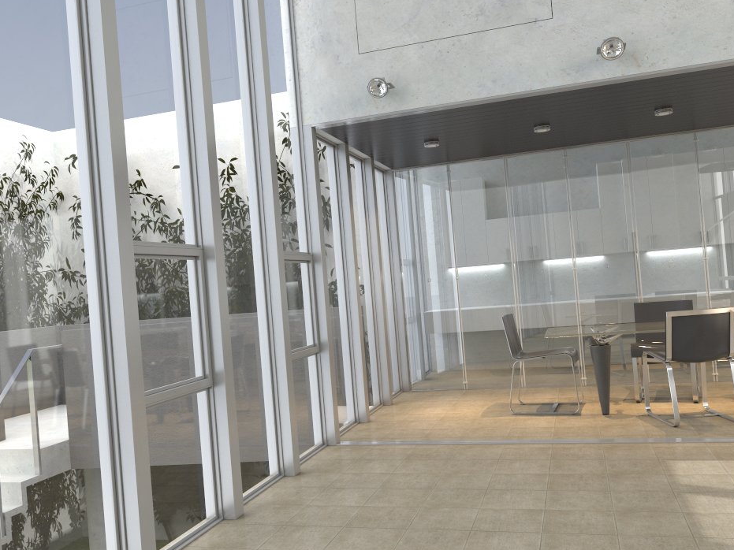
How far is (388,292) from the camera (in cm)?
833

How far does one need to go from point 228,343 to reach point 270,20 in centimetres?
276

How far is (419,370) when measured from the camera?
8.46 meters

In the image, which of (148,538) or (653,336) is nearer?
(148,538)

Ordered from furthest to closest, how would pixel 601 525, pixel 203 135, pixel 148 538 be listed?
pixel 203 135 > pixel 601 525 > pixel 148 538

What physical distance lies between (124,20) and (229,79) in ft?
3.83

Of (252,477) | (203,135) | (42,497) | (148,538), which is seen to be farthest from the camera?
(252,477)

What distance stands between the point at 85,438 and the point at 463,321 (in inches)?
225

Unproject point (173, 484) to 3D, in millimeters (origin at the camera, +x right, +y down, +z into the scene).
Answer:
(-1029, 1115, 3695)

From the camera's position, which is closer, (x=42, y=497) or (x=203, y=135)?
(x=42, y=497)

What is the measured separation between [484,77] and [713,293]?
3.85m

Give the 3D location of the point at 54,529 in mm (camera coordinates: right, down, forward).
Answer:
(-1284, 1046, 2842)

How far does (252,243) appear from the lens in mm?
4864

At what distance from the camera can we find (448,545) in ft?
11.3

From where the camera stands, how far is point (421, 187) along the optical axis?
27.6 feet

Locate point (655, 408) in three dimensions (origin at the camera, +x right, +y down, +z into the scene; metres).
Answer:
(2.61, 1.21, 6.37)

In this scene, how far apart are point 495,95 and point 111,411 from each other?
12.2 feet

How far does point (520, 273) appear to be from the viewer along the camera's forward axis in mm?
8120

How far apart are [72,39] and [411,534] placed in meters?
2.94

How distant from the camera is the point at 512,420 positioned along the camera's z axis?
6.32 m

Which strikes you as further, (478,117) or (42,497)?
(478,117)

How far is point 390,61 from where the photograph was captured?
568 cm

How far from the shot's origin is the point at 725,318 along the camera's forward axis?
5.56 meters
